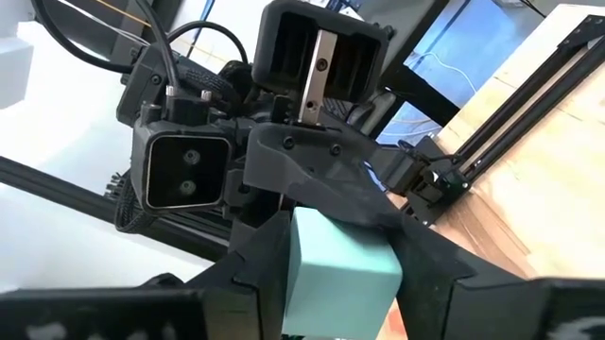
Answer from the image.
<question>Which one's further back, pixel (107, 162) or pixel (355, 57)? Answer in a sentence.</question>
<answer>Comparing how far pixel (107, 162) and pixel (355, 57) are from the camera, the farther is pixel (107, 162).</answer>
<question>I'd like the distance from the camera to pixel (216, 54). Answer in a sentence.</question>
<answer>Measured from the camera, pixel (216, 54) is 2.876 m away.</answer>
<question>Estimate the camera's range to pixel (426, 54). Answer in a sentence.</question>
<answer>The estimated depth of pixel (426, 54) from the camera is 2.907 m.</answer>
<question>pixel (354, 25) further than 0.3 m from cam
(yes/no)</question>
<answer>no</answer>
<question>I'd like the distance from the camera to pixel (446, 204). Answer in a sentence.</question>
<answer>The range from the camera to pixel (446, 204) is 0.599 m.</answer>
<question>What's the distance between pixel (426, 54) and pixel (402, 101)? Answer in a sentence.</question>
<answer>Taking depth into account, pixel (426, 54) and pixel (402, 101) are 2.338 m apart.</answer>
